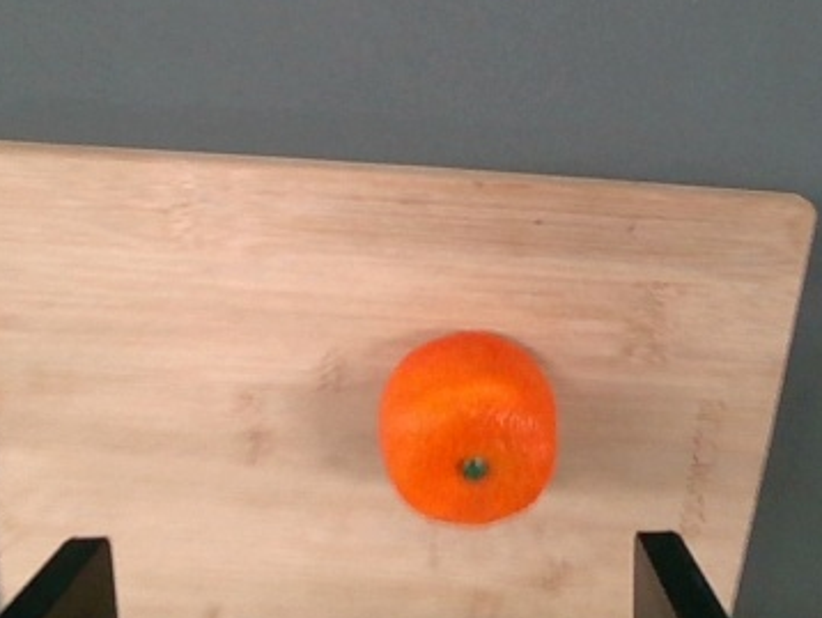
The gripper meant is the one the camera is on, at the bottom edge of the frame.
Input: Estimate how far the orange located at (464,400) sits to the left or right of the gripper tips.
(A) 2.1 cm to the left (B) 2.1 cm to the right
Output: (B)
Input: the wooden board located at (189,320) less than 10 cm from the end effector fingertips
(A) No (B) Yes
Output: (A)
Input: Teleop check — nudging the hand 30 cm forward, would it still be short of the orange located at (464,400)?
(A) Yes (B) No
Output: (B)
